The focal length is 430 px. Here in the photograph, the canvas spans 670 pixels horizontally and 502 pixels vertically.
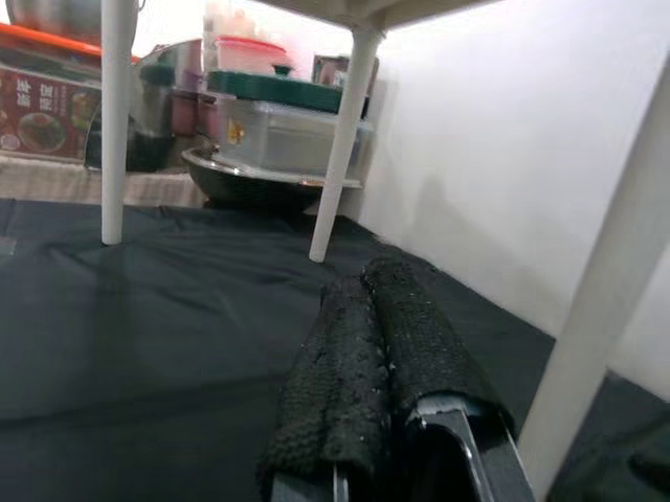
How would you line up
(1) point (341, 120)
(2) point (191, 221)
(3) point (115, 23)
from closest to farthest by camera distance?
(3) point (115, 23), (1) point (341, 120), (2) point (191, 221)

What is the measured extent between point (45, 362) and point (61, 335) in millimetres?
44

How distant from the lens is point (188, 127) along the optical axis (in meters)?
1.197

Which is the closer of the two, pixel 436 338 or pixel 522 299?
pixel 436 338

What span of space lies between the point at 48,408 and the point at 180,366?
108mm

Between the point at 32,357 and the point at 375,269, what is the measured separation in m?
0.404

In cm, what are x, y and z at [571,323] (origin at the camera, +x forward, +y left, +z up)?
(21.1, -11.3, -3.5)

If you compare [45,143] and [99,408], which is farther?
[45,143]

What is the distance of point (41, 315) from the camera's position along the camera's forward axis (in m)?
0.433

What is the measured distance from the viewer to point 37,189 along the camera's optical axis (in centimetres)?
97.7

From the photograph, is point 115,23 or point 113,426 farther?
point 115,23

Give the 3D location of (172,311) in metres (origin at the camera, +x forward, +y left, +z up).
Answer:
(0.495, 0.194, -0.068)

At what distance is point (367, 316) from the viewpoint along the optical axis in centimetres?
7.5

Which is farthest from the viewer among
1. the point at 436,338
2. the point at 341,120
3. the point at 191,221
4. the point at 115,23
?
the point at 191,221

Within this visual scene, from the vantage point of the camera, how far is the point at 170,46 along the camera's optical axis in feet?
3.622

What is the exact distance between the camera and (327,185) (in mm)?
684

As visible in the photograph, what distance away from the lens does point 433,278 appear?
785 millimetres

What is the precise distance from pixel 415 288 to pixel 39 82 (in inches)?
45.91

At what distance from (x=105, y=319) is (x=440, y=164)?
62.9 cm

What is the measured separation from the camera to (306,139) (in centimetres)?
89.0

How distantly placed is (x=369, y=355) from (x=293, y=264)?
25.96 inches

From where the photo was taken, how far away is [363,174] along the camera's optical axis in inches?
39.69

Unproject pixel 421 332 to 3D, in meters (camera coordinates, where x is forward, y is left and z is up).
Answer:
(0.067, -0.013, -0.012)
